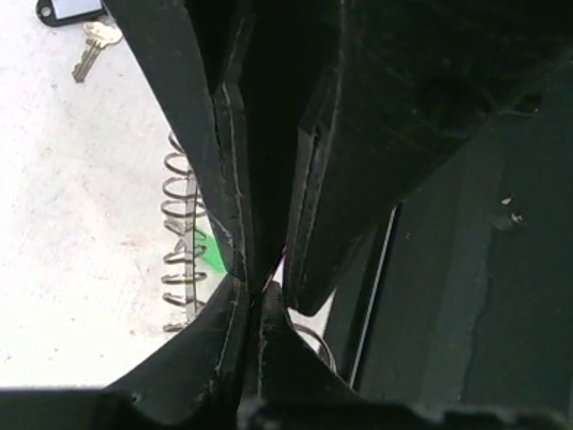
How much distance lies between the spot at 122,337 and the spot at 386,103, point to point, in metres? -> Close to 0.293 metres.
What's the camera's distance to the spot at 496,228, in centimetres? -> 38.3 centimetres from the camera.
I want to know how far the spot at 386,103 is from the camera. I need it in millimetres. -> About 63 millimetres.
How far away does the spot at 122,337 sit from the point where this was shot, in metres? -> I'd say 0.324 metres.
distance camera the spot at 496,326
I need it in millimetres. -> 363 millimetres, roughly.
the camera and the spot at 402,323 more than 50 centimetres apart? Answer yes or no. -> No.
